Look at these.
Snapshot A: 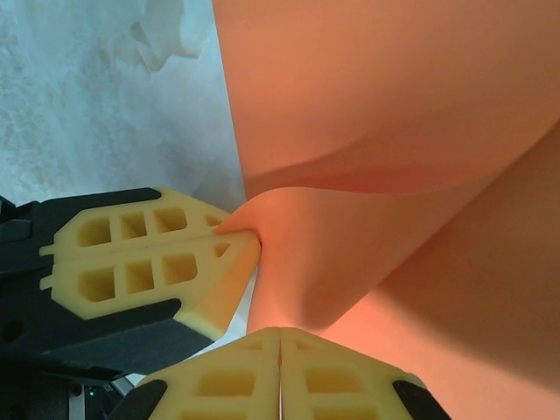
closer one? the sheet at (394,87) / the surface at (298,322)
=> sheet at (394,87)
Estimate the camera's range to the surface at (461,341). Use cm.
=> 8.7
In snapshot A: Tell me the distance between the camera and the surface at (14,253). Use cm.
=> 9.8
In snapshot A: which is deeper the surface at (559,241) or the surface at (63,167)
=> surface at (63,167)
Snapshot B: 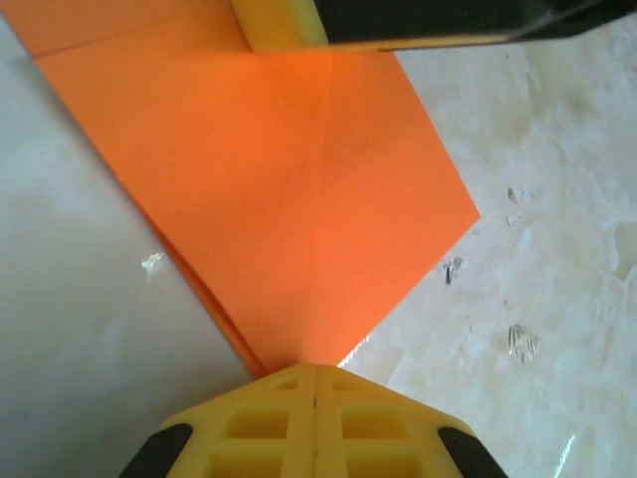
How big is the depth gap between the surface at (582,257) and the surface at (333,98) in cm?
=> 6.3
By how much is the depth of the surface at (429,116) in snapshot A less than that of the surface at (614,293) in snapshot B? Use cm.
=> 11.0
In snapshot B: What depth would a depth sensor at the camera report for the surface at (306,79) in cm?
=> 10.8
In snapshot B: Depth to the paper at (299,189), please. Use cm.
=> 10.2
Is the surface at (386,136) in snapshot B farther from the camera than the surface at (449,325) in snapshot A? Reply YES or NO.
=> YES
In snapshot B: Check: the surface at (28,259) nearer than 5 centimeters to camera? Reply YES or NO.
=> NO
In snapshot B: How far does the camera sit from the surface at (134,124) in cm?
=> 8.3
